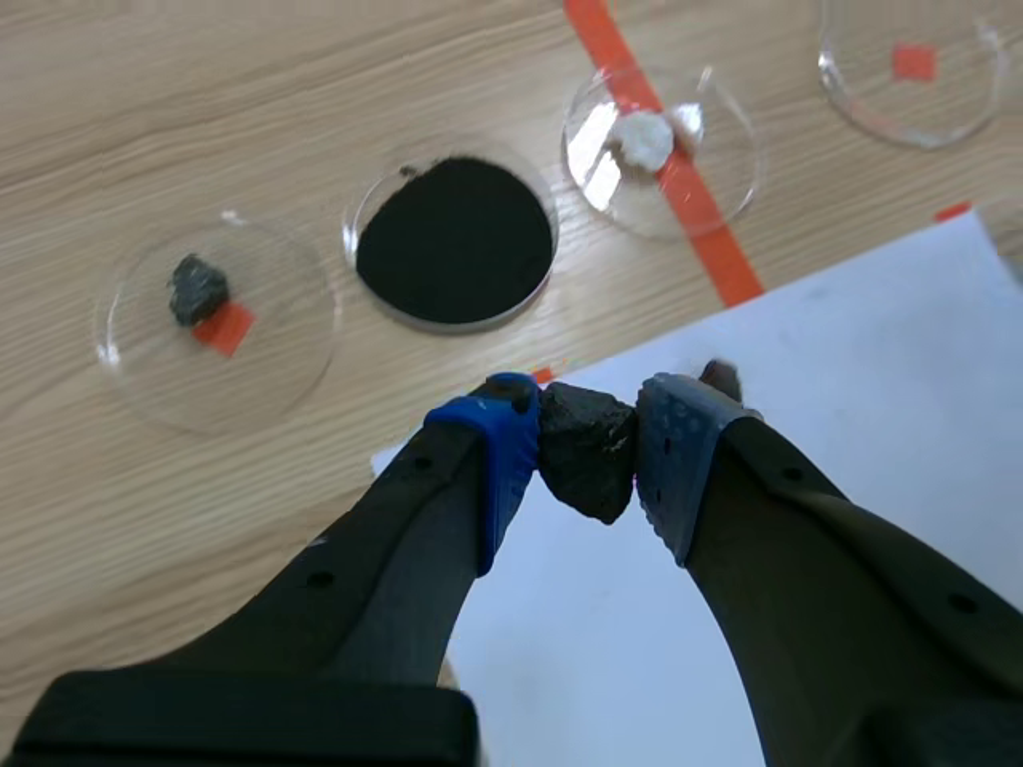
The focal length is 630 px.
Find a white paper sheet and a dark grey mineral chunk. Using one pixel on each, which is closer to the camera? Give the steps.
White paper sheet: at (883, 360), depth ≈ 27.2 cm
Dark grey mineral chunk: at (587, 430), depth ≈ 14.1 cm
Compare the depths: 14.1 < 27.2
Answer: dark grey mineral chunk
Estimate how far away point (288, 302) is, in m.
0.258
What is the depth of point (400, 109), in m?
0.285
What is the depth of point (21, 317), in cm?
24.8
